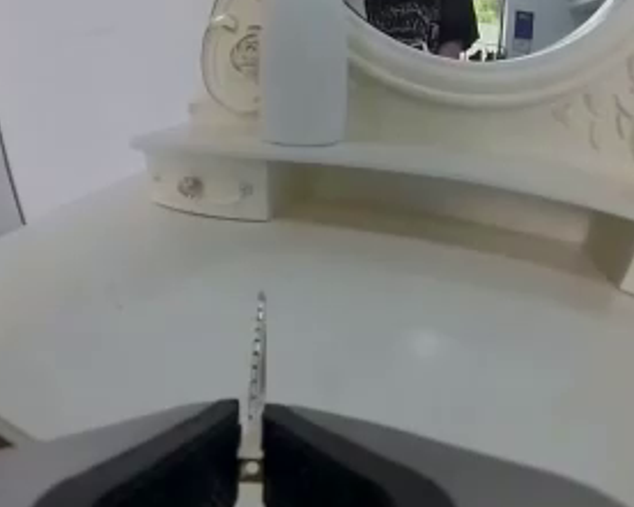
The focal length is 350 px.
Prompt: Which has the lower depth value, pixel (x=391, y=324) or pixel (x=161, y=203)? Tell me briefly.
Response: Looks like pixel (x=391, y=324).

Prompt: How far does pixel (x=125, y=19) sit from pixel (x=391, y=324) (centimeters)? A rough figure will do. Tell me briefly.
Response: Just about 60 centimetres.

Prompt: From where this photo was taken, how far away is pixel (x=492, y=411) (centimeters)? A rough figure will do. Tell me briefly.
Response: Around 19 centimetres.

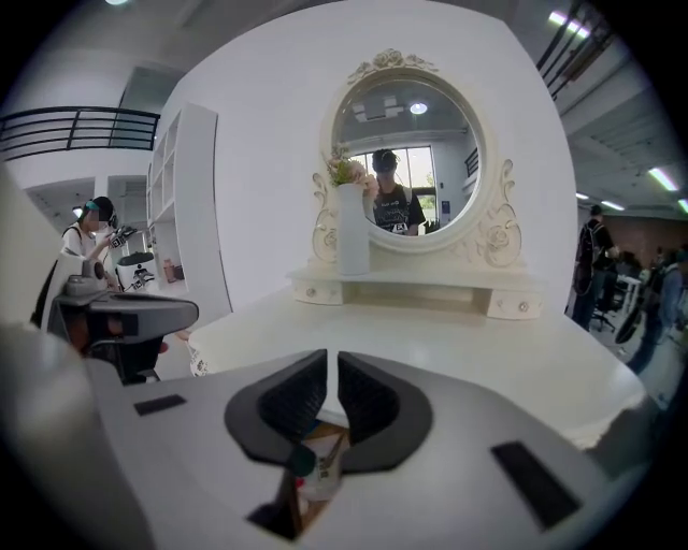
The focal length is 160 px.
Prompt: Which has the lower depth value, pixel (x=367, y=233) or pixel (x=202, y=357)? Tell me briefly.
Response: Looks like pixel (x=202, y=357).

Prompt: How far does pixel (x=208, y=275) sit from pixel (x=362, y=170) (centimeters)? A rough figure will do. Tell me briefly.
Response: Just about 99 centimetres.

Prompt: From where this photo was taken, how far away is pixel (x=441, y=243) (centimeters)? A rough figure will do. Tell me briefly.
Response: Around 41 centimetres.

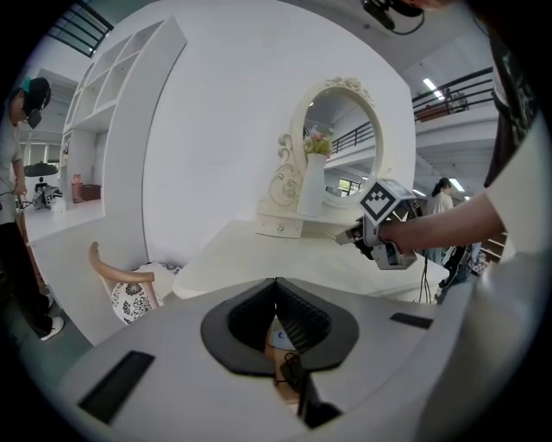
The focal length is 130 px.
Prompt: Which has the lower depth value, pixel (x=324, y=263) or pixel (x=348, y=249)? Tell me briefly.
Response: Looks like pixel (x=324, y=263).

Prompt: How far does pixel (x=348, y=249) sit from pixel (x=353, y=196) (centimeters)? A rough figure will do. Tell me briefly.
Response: Just about 30 centimetres.

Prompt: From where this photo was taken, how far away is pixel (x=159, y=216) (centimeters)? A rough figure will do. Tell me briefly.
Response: Around 57 centimetres.

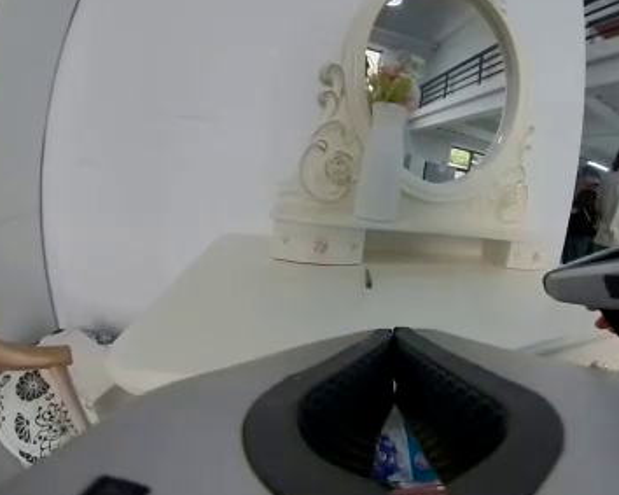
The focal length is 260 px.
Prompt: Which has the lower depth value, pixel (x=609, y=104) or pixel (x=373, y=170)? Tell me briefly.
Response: Looks like pixel (x=373, y=170).

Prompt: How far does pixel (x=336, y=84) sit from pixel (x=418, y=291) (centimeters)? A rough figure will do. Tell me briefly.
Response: Just about 46 centimetres.

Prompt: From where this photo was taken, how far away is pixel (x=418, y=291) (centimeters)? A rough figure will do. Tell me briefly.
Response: Around 42 centimetres.

